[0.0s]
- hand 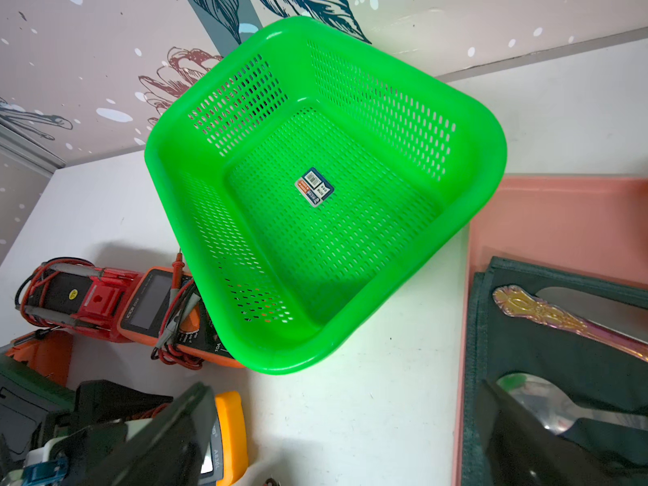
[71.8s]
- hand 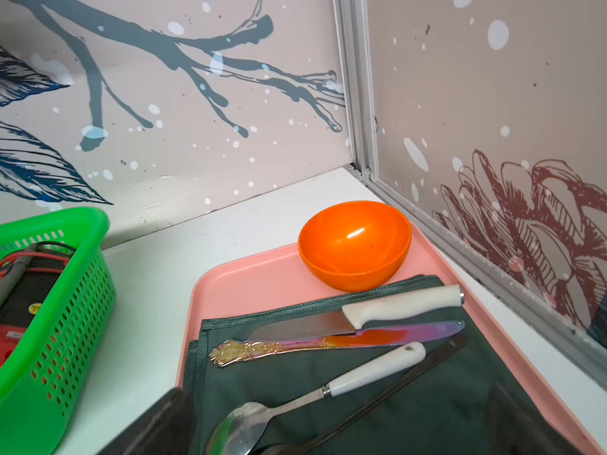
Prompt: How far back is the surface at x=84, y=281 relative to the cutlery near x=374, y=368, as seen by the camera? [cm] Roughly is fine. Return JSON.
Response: {"result_cm": 8}

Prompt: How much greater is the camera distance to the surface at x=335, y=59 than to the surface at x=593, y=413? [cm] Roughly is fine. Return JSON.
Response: {"result_cm": 36}

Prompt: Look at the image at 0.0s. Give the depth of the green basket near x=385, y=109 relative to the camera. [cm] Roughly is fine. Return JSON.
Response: {"result_cm": 30}

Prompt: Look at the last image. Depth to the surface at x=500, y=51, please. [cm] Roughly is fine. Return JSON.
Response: {"result_cm": 27}

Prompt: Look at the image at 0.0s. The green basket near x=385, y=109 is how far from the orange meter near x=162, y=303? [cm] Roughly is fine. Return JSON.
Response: {"result_cm": 32}

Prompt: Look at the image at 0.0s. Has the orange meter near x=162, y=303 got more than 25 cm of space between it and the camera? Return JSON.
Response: {"result": true}

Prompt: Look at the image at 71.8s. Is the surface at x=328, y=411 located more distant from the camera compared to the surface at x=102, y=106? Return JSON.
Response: {"result": false}

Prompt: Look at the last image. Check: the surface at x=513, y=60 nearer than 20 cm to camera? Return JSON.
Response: {"result": false}

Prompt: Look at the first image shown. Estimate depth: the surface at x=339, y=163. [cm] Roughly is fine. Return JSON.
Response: {"result_cm": 36}

